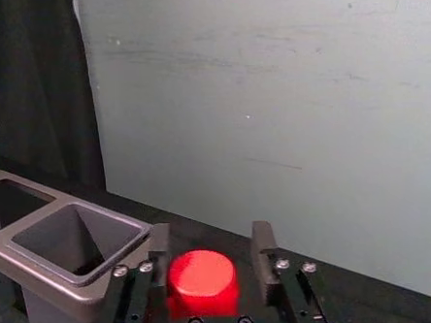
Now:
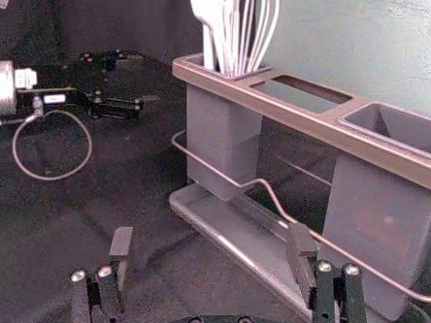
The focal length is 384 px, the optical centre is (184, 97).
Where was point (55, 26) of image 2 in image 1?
out of view
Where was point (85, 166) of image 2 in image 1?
out of view
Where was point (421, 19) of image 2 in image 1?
[228, 74]
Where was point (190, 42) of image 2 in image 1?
[25, 121]
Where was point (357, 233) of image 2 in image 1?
out of view
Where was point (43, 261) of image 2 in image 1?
out of view
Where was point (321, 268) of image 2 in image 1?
on the gripper
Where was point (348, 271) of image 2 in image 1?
on the gripper
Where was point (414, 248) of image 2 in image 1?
out of view
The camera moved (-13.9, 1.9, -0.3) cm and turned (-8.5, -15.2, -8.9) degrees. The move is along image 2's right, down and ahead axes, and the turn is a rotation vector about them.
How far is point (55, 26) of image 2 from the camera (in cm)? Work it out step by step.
Match in image 1: out of view, so can't triangulate
Depth by eye ≈ 81.8 cm
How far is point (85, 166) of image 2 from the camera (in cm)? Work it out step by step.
Match in image 1: out of view, so can't triangulate
Depth by eye ≈ 47.1 cm
